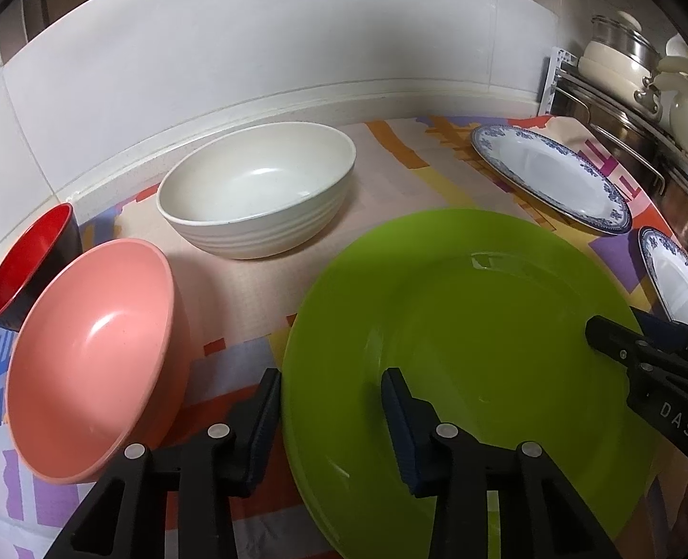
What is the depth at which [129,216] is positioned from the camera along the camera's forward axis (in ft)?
0.713

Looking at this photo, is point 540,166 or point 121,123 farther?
point 540,166

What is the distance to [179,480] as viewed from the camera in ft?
0.187

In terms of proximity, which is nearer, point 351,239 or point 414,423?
point 414,423

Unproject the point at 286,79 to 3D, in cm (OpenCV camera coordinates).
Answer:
(-5.5, -20.5, 24.2)

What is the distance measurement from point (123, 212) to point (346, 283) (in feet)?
0.787

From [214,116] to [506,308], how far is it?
29.7 centimetres

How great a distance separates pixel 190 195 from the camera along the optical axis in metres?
0.180

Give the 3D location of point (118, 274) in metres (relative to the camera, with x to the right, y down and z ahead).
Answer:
(-0.123, -0.006, 0.126)

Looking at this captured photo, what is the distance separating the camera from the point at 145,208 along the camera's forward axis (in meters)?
0.221

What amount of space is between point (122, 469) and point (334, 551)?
8.6 centimetres

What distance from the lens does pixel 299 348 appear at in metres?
0.118

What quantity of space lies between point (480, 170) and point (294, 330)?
0.784 ft

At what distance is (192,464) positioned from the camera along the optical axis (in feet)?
0.185

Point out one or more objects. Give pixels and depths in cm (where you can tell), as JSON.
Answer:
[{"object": "cream bowl", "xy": [259, 188], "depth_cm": 21.1}, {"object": "wall", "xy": [240, 50]}, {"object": "red bowl", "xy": [26, 264]}, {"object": "pink bowl", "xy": [93, 387], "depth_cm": 11.1}]

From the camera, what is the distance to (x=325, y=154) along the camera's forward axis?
0.627 ft

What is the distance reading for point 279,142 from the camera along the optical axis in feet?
0.670

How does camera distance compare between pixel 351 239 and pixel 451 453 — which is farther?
pixel 351 239
